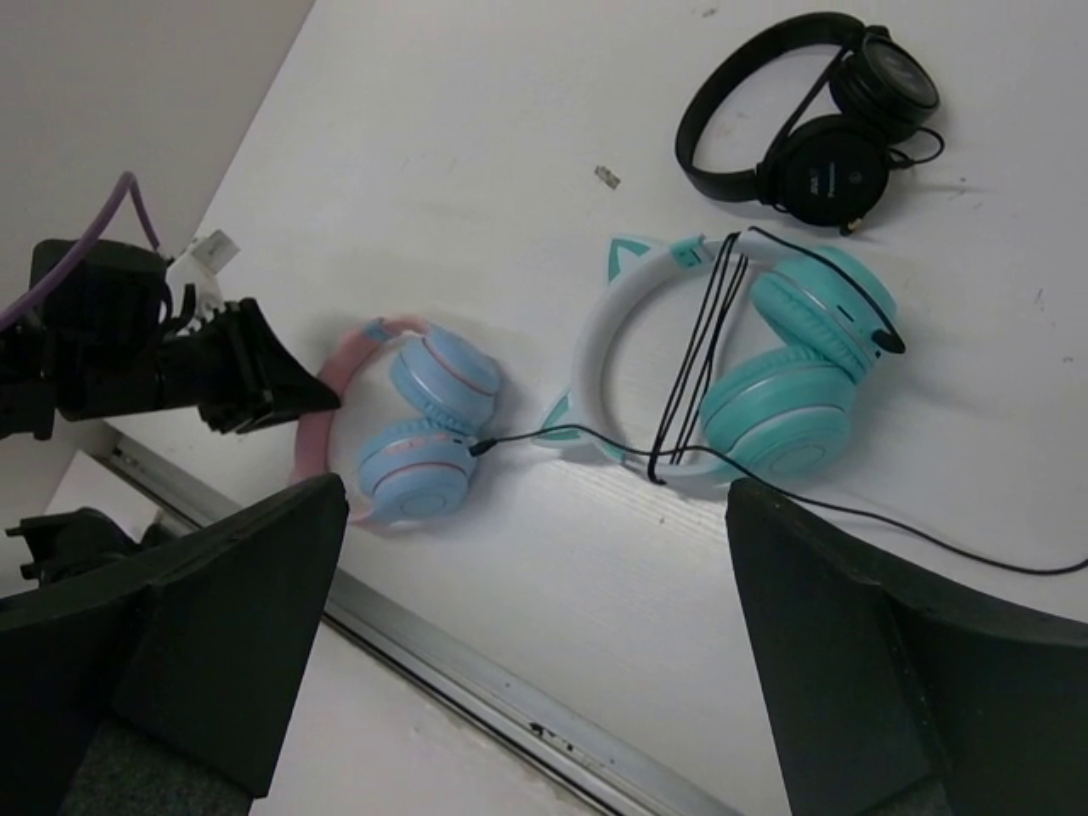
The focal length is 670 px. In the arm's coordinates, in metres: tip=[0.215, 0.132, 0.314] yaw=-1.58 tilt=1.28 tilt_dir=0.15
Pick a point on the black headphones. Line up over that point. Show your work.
Black headphones: at (825, 170)
Going straight down, the gripper lands at: (780, 596)
Error right in the image ≈ 0.065 m
Error up in the image ≈ 0.254 m
Image right, in the arm's axes = (cos(yaw), sin(yaw)) = (cos(-1.58), sin(-1.58)) = (-0.009, -1.000)
Image up, in the arm's axes = (-sin(yaw), cos(yaw)) = (1.000, -0.009)
Move = error right · image right + error up · image up = 0.065 · (-0.009, -1.000) + 0.254 · (1.000, -0.009) = (0.253, -0.067) m
New position = tip + move = (0.215, 0.132) + (0.253, -0.067) = (0.468, 0.065) m
Distance to move = √(0.253² + (-0.067)²) = 0.262 m
Lined up before moving (within 0.02 m)? 0.262 ≥ 0.02, so no
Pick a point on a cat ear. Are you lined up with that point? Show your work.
Cat ear: at (624, 250)
Going straight down, the gripper lands at: (780, 596)
Error right in the image ≈ -0.080 m
Error up in the image ≈ 0.248 m
Image right, in the arm's axes = (cos(yaw), sin(yaw)) = (cos(-1.58), sin(-1.58)) = (-0.009, -1.000)
Image up, in the arm's axes = (-sin(yaw), cos(yaw)) = (1.000, -0.009)
Move = error right · image right + error up · image up = -0.080 · (-0.009, -1.000) + 0.248 · (1.000, -0.009) = (0.249, 0.078) m
New position = tip + move = (0.215, 0.132) + (0.249, 0.078) = (0.464, 0.210) m
Distance to move = √(0.249² + 0.078²) = 0.261 m
Lined up (within 0.02 m)? 0.261 ≥ 0.02, so no
